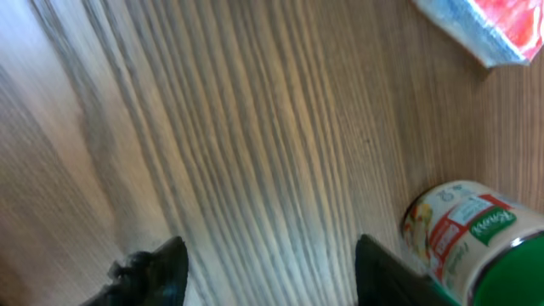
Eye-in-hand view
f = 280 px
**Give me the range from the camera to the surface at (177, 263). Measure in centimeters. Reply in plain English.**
The surface at (177, 263) appears at a camera distance of 7.4 cm.

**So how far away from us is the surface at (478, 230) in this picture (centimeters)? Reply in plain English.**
The depth of the surface at (478, 230) is 13.9 cm.

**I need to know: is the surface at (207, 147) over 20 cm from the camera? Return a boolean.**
False

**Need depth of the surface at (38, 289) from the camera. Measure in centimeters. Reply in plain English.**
The distance between the lens and the surface at (38, 289) is 16.8 cm.

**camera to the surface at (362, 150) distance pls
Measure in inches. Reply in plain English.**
The range from the camera to the surface at (362, 150) is 6.6 in.

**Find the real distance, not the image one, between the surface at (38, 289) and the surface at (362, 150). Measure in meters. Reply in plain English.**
Straight-line distance, the surface at (38, 289) to the surface at (362, 150): 0.216 m.

